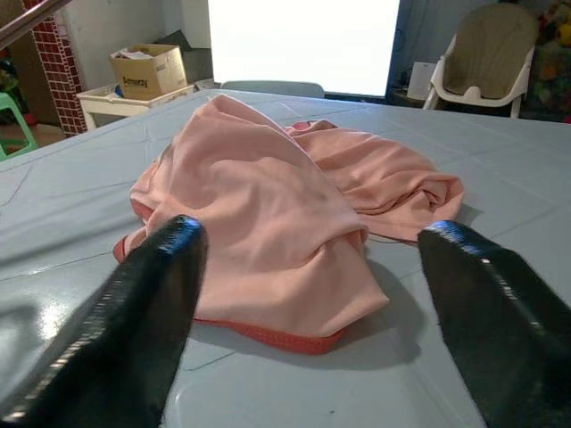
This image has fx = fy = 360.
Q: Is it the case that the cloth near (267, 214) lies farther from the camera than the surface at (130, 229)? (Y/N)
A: N
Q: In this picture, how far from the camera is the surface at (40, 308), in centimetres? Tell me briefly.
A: The surface at (40, 308) has a depth from the camera of 19.1 centimetres.
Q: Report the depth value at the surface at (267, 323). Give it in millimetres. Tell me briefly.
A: The distance between the lens and the surface at (267, 323) is 175 millimetres.
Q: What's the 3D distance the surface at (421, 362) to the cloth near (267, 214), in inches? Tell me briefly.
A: The distance separating the surface at (421, 362) and the cloth near (267, 214) is roughly 4.1 inches.
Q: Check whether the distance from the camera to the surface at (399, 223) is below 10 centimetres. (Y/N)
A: N
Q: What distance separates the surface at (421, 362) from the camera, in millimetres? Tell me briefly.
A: In this image, the depth of the surface at (421, 362) is roughly 167 millimetres.
